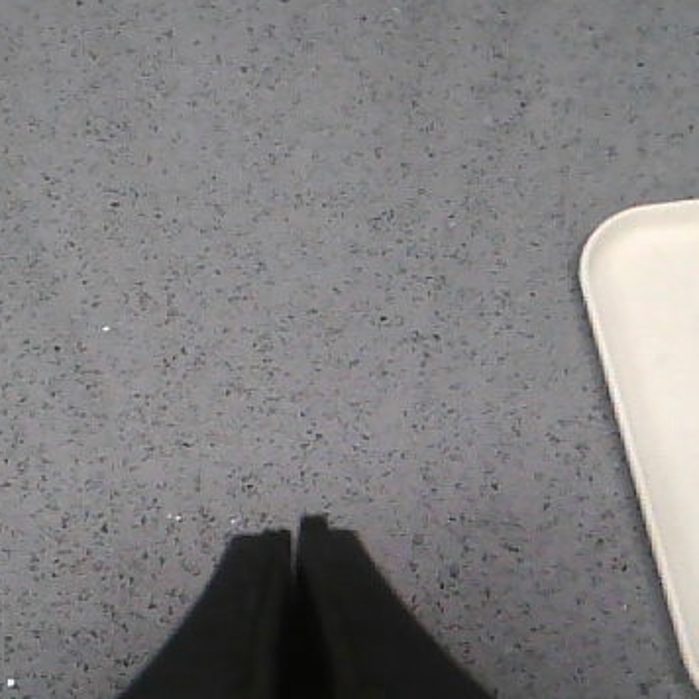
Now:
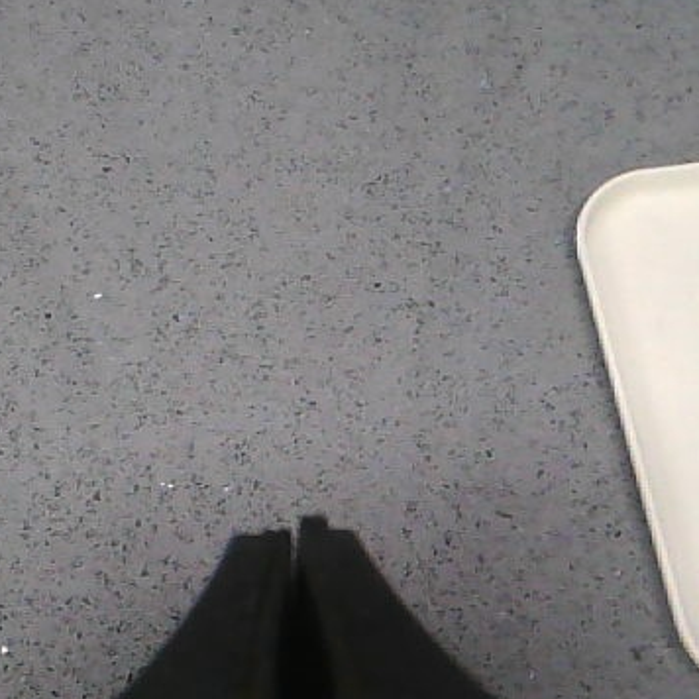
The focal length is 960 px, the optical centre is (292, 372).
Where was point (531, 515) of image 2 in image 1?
[537, 549]
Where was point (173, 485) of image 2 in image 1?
[180, 517]
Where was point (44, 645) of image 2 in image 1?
[51, 677]
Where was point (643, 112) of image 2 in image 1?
[645, 149]
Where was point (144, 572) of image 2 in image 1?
[151, 604]
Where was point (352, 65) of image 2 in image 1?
[358, 102]
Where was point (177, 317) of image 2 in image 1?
[185, 349]
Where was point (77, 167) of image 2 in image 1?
[87, 202]
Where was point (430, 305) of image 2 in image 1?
[436, 338]
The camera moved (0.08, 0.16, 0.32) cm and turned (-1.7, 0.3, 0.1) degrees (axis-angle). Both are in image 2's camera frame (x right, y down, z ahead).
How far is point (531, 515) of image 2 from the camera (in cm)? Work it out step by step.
In image 1: (537, 549)
Lens distortion: small
Without the rotation = (537, 549) rotated by (1.7, -0.3, -0.1) degrees = (531, 519)
Shift in y = 519 - 515 = 4 px, too small to triangulate
Estimated depth ~ 37.1 cm
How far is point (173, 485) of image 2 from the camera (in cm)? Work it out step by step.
In image 1: (180, 517)
Lens distortion: small
Without the rotation = (180, 517) rotated by (1.7, -0.3, -0.1) degrees = (176, 488)
Shift in x = 176 - 173 = 3 px, too small to triangulate
Estimated depth ~ 38.4 cm
